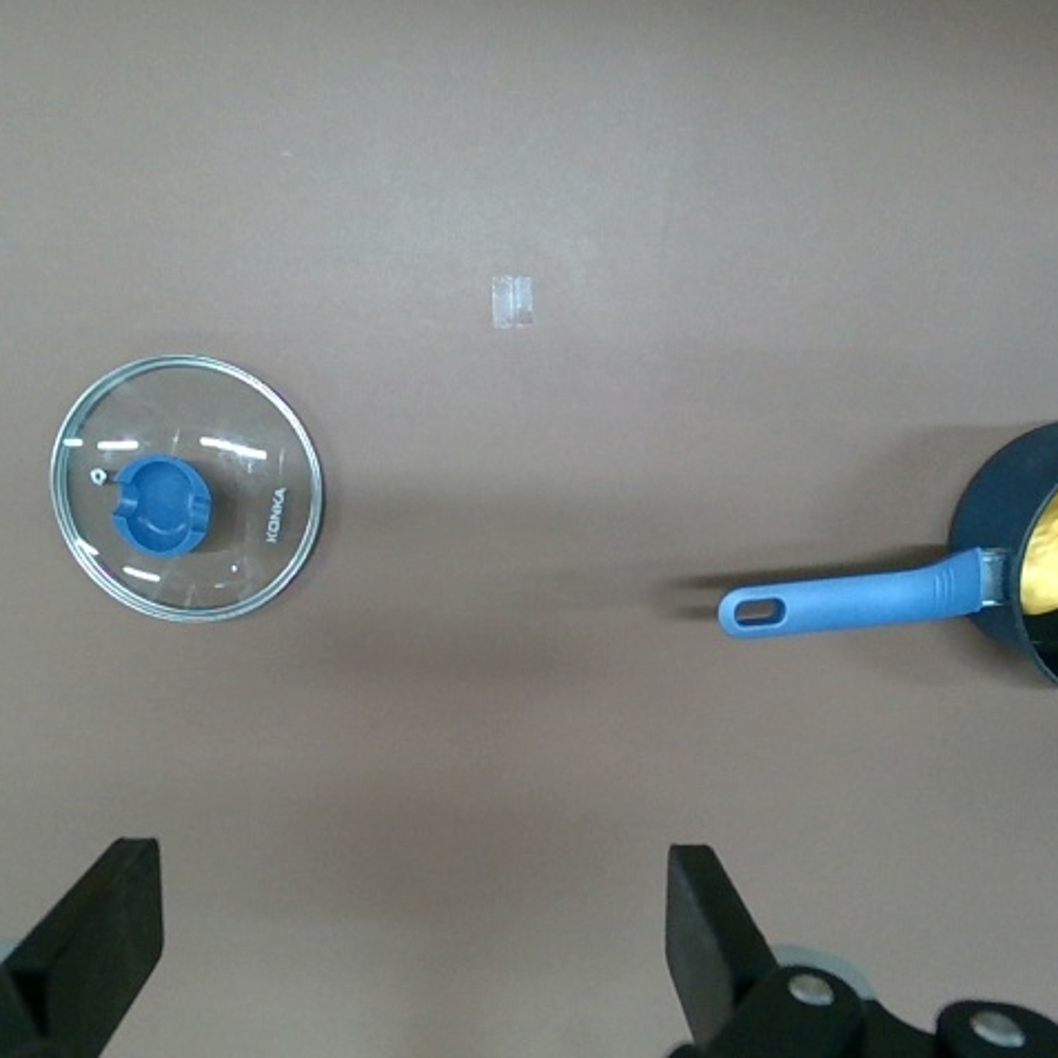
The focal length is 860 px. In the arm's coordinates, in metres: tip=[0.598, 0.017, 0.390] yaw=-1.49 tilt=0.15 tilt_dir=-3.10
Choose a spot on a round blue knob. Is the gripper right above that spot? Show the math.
Round blue knob: pixel (163, 513)
Spot straight below the gripper: (459, 485)
Offset right in the image ≈ -0.172 m
Offset up in the image ≈ -0.003 m
Image right, in the arm's axes = (cos(yaw), sin(yaw)) = (cos(-1.49), sin(-1.49)) = (0.081, -0.997)
Image up, in the arm's axes = (-sin(yaw), cos(yaw)) = (0.997, 0.081)
Move = offset right × image right + offset up × image up = -0.172 × (0.081, -0.997) + (-0.003) × (0.997, 0.081) = (-0.017, 0.171) m
Target = tip + move = (0.598, 0.017) + (-0.017, 0.171) = (0.581, 0.188) m
Length of the move = √((-0.017)² + 0.171²) = 0.172 m
Lined up (within 0.02 m)? 0.172 ≥ 0.02, so no
